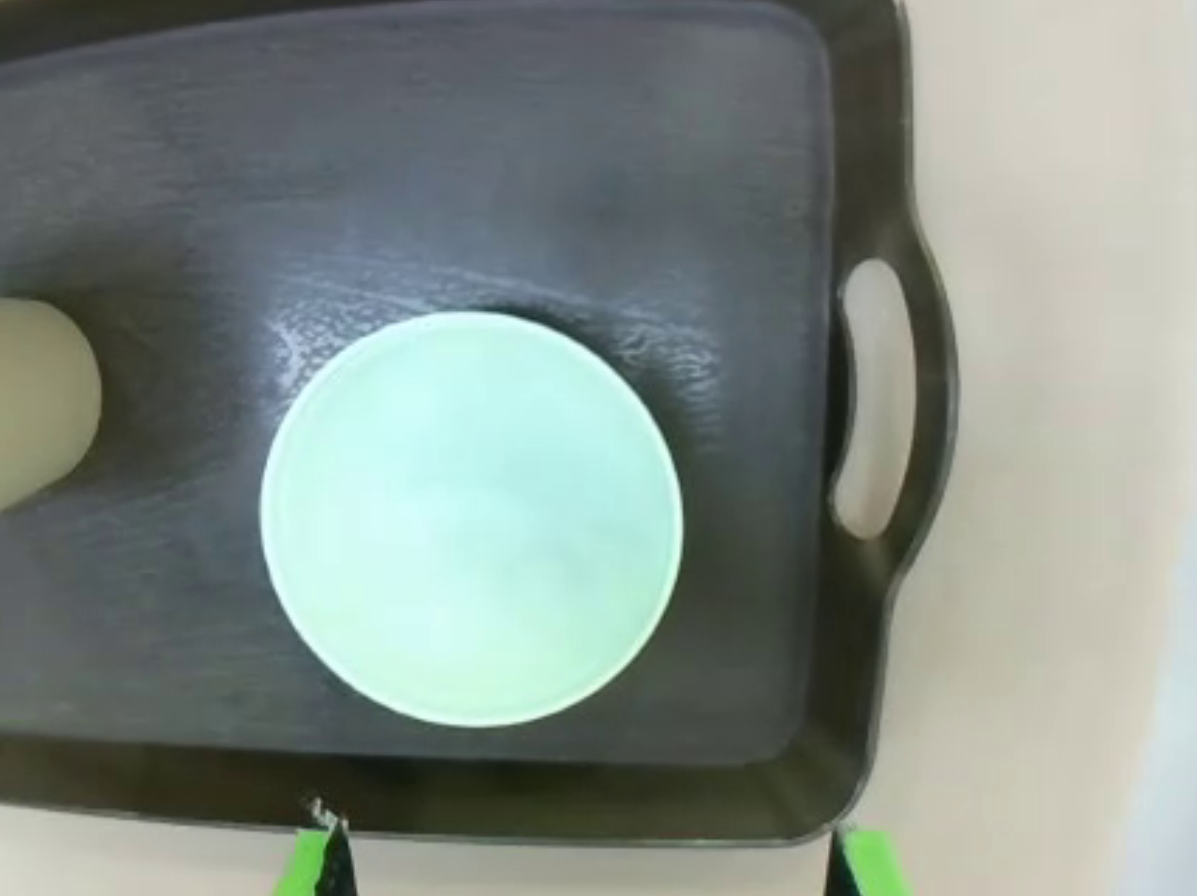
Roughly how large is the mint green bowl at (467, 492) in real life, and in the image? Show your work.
True span ≈ 11.3 cm
Edge pixels: (262, 519), (681, 519)
Span in the image = 681 - 262 = 419 px
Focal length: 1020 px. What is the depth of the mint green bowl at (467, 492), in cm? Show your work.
Distance = focal length × true span / span in the image = 1020 × 11.3 / 419 = 27.5 cm
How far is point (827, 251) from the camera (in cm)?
29.6
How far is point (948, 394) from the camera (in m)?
0.27
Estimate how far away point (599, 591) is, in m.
0.28
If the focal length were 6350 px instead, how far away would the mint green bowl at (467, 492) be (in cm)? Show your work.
Distance = focal length × true span / span in the image = 6350 × 11.3 / 419 = 171.3 cm
